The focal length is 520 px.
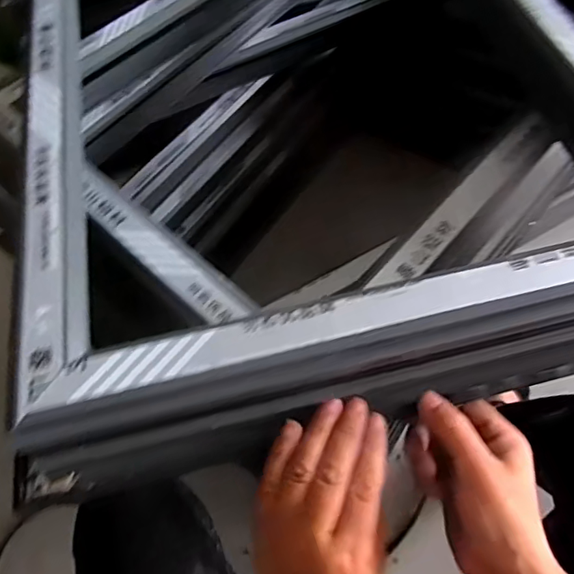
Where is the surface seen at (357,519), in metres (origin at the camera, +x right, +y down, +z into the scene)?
(0.042, 0.139, 0.324)

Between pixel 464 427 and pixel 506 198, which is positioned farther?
pixel 506 198

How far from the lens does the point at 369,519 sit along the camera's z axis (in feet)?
1.073

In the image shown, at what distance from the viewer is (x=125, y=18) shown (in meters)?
0.599

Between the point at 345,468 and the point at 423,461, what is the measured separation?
6.6 centimetres

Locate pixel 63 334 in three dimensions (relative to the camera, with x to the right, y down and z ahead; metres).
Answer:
(-0.142, 0.029, 0.329)

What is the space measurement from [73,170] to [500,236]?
1.315ft

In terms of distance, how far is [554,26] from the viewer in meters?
0.441

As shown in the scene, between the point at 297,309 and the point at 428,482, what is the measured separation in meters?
0.153

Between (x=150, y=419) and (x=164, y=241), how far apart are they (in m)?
0.162

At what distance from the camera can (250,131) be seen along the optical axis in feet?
3.224

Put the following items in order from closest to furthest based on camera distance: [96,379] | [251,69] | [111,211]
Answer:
[96,379], [111,211], [251,69]

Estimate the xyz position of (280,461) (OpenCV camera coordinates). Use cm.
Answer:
(-0.5, 11.2, 34.4)

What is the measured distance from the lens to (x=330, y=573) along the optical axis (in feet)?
1.035

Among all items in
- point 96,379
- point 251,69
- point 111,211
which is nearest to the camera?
point 96,379

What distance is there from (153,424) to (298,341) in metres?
0.123

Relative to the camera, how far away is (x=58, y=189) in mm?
385

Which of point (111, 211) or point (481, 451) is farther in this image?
point (111, 211)

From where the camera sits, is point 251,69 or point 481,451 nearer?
point 481,451

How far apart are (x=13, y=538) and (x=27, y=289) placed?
2.587 feet

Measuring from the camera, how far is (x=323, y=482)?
1.084ft

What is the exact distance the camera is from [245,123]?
949 millimetres

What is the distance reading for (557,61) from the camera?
0.424 meters
